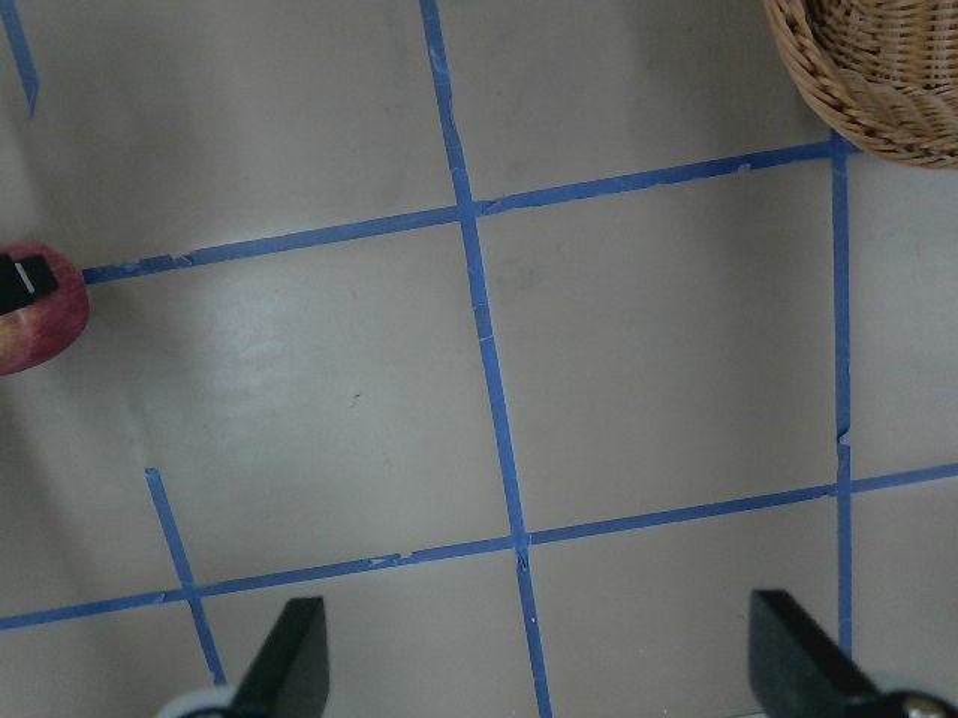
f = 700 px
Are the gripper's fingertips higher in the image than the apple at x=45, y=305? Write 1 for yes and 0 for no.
0
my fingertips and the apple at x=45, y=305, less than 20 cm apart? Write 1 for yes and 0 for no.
0
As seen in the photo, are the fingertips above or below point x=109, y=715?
above
